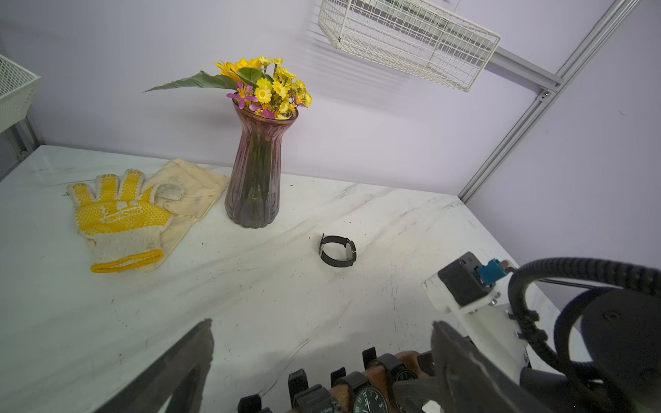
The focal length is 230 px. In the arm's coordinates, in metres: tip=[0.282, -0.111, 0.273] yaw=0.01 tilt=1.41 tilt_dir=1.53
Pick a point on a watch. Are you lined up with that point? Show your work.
Watch: at (368, 399)
Where the gripper would land if lowered vertically: below the image
Offset right in the image: about 0.097 m
Offset up in the image: about 0.029 m
Image right, in the arm's axes = (cos(yaw), sin(yaw)) = (cos(0.01), sin(0.01)) = (1.000, 0.010)
Image up, in the arm's axes = (-sin(yaw), cos(yaw)) = (-0.010, 1.000)
Move = offset right * image right + offset up * image up = 0.097 * (1.000, 0.010) + 0.029 * (-0.010, 1.000) = (0.097, 0.030) m
Target = tip + move = (0.282, -0.111) + (0.097, 0.030) = (0.379, -0.081) m
Distance to move = sqrt(0.097^2 + 0.030^2) = 0.102 m
Lined up (within 0.02 m)? 0.102 >= 0.02, so no
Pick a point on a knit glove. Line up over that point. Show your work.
Knit glove: at (120, 220)
Where the gripper would land if lowered vertically: below the image
Offset right in the image: about -0.253 m
Offset up in the image: about 0.224 m
Image right, in the arm's axes = (cos(yaw), sin(yaw)) = (cos(0.01), sin(0.01)) = (1.000, 0.010)
Image up, in the arm's axes = (-sin(yaw), cos(yaw)) = (-0.010, 1.000)
Move = offset right * image right + offset up * image up = -0.253 * (1.000, 0.010) + 0.224 * (-0.010, 1.000) = (-0.255, 0.221) m
Target = tip + move = (0.282, -0.111) + (-0.255, 0.221) = (0.027, 0.110) m
Distance to move = sqrt((-0.255)^2 + 0.221^2) = 0.337 m
Lined up already (within 0.02 m)? 0.337 >= 0.02, so no
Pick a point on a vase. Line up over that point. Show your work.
Vase: at (253, 190)
Where the gripper would land if lowered vertically: below the image
Offset right in the image: about -0.078 m
Offset up in the image: about 0.293 m
Image right, in the arm's axes = (cos(yaw), sin(yaw)) = (cos(0.01), sin(0.01)) = (1.000, 0.010)
Image up, in the arm's axes = (-sin(yaw), cos(yaw)) = (-0.010, 1.000)
Move = offset right * image right + offset up * image up = -0.078 * (1.000, 0.010) + 0.293 * (-0.010, 1.000) = (-0.081, 0.292) m
Target = tip + move = (0.282, -0.111) + (-0.081, 0.292) = (0.201, 0.181) m
Distance to move = sqrt((-0.081)^2 + 0.292^2) = 0.303 m
Lined up already (within 0.02 m)? 0.303 >= 0.02, so no
